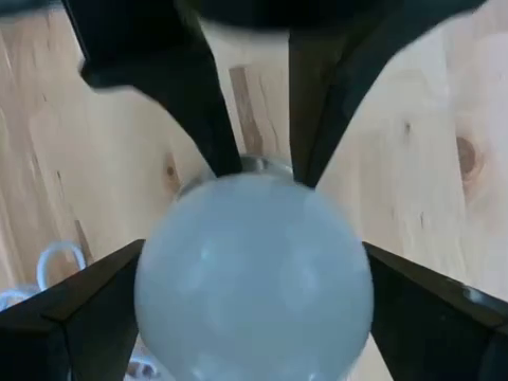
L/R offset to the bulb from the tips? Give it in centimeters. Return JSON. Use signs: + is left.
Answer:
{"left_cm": 0.3}
